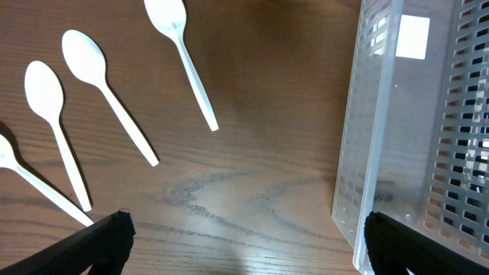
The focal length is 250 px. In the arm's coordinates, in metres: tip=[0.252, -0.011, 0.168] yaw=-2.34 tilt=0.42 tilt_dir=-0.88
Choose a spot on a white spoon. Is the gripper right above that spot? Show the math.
White spoon: at (41, 82)
Where the gripper would land: (237, 161)
Error right in the picture ~ -0.209 m
Error up in the picture ~ 0.083 m
Picture right, in the arm's axes = (cos(yaw), sin(yaw)) = (cos(-2.34), sin(-2.34)) = (-0.696, -0.718)
Picture up, in the arm's axes = (-sin(yaw), cos(yaw)) = (0.718, -0.696)
Move = error right * picture right + error up * picture up = -0.209 * (-0.696, -0.718) + 0.083 * (0.718, -0.696) = (0.205, 0.092) m
New position = tip + move = (0.252, -0.011) + (0.205, 0.092) = (0.457, 0.081) m
Distance to move = sqrt(0.205**2 + 0.092**2) = 0.225 m
Lined up (within 0.02 m)? 0.225 >= 0.02, so no
